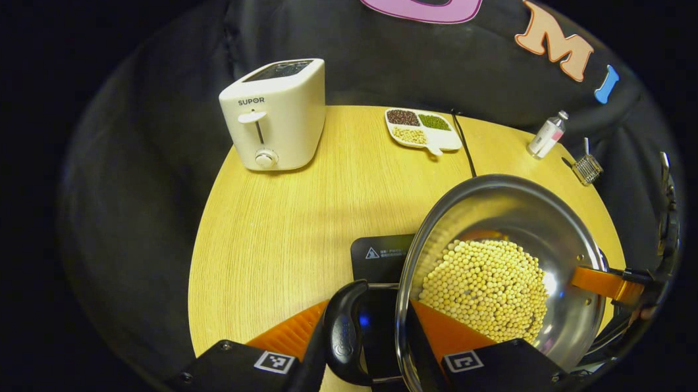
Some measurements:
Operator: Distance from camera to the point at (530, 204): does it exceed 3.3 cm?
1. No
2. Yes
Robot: 2.
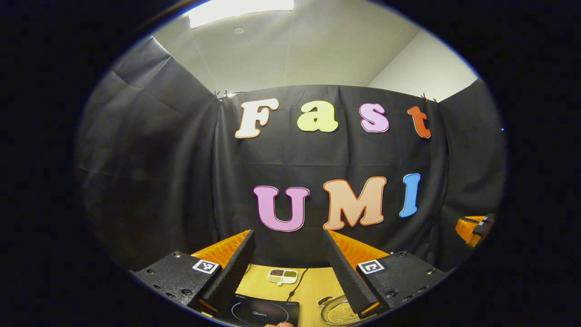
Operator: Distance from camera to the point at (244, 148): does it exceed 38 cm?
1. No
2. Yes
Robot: 2.
